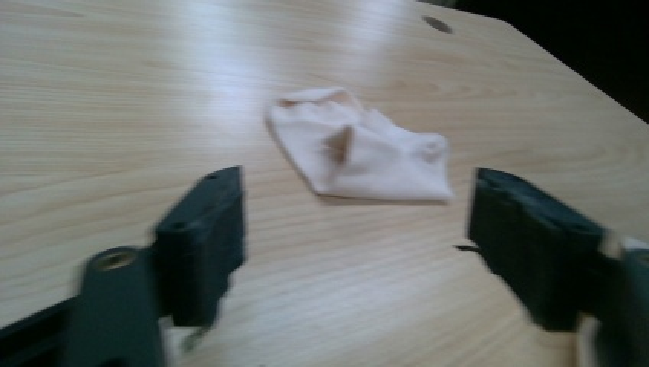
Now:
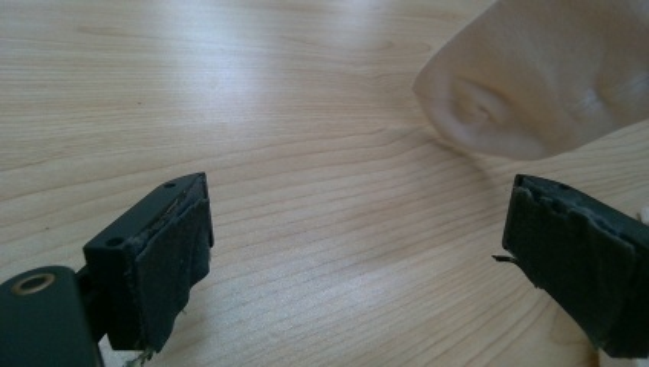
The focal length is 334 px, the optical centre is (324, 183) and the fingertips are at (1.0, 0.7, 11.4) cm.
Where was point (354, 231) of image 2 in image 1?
[370, 241]
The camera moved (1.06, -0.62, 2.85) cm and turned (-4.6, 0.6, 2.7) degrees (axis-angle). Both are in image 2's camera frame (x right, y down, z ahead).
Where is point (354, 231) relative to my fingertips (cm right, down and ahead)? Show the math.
In image 1: (370, 241)
Lens distortion: small
Without the rotation = (370, 241) rotated by (4.6, -0.6, -2.7) degrees = (368, 212)
Shift in y = 212 - 231 = -19 px
Pixels from centre = 212 - 183 = 29 px
Depth = (focal length × move down - pixels from centre × move ahead) / shift = (334 × (-0.62) - 29 × 2.85) / (-19) = (-207.08 - 82.65) / (-19) = -289.73 / (-19) = 15.2 cm
Right of the camera = (x - centre x) × depth / focal length = (354 - 324) × 15.2 / 334 = 1.4 cm
Down from the camera = (y - centre y) × depth / focal length = (231 - 183) × 15.2 / 334 = 2.2 cm
Offset = (right, down, depth) - fingertips = (1.4, 2.2, 15.2) - (1.0, 0.7, 11.4) = (0.4, 1.5, 3.8) cm
Would closing now pinch that exact spot? no
